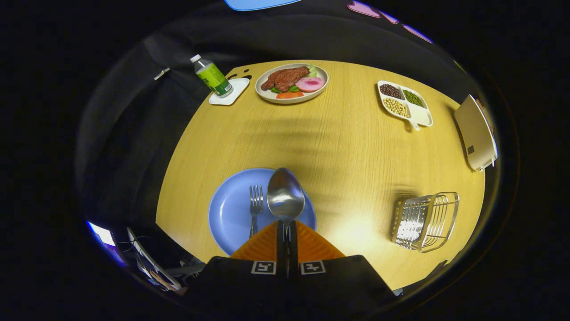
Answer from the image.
Prompt: What's the additional depth of the blue plate @ [231, 210] compared with point [301, 244] in centimetres?
Response: 16.3 cm

Prompt: From point [309, 96], how far is the blue plate @ [231, 210] in centimetres?
Response: 33.6 cm

Prompt: Point [301, 244] to point [401, 233], how far in centimetres?
Response: 20.0 cm

Prompt: Tell me the distance between the camera and point [239, 202]. (Unit: centimetres)
Response: 26.0 cm

Prompt: What's the range from the camera to point [256, 191] in centimetres?
Response: 26.2 cm

Prompt: Tell me how far into the scene point [401, 233] sits, measured from the camera. (Unit: centimetres)
Response: 16.0 cm

